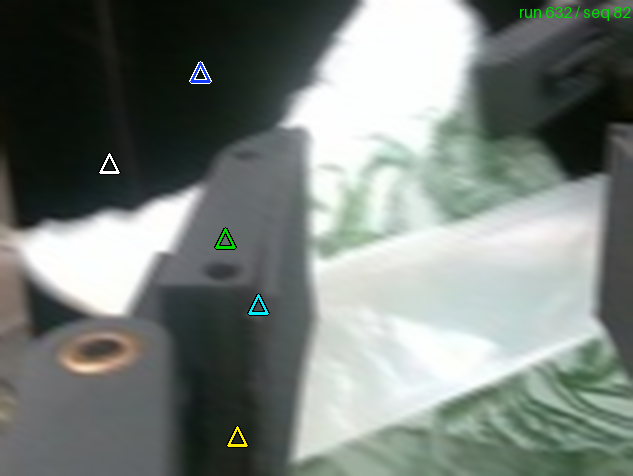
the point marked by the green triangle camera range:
8 cm.
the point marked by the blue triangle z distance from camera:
165 cm.
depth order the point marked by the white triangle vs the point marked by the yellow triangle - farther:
The point marked by the white triangle.
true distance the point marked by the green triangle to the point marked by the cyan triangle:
1 cm.
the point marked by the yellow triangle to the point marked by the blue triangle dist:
162 cm.
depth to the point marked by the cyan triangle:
8 cm.
